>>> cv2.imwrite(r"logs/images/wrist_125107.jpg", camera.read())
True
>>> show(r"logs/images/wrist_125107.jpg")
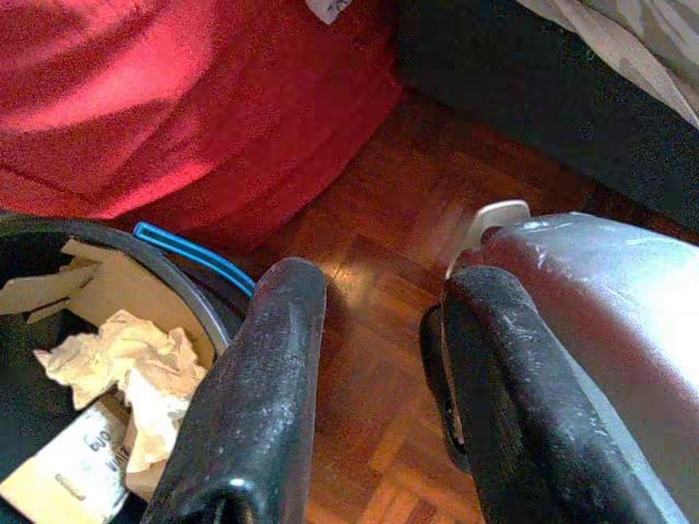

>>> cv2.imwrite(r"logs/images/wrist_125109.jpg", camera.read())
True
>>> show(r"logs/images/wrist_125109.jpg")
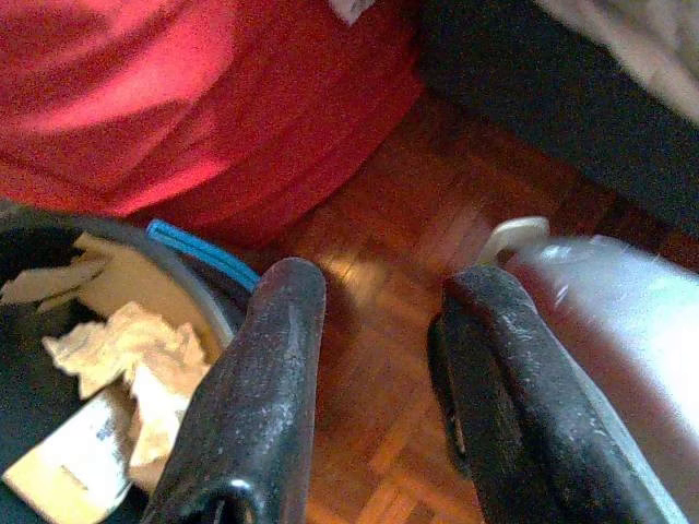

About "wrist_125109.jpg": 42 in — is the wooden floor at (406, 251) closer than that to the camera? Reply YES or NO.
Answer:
YES.
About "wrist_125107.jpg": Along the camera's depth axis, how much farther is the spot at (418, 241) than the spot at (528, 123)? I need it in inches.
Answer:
~3.8 in.
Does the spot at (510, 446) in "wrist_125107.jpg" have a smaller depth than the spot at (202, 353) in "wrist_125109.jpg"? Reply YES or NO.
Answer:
YES.
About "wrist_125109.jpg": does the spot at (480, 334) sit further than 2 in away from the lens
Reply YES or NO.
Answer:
YES.
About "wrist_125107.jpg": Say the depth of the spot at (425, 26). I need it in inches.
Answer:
~15.3 in.
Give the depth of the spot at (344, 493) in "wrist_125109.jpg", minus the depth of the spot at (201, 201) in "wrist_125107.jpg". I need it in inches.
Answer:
6.9 in.
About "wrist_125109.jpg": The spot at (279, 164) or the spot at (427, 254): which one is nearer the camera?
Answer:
The spot at (279, 164).
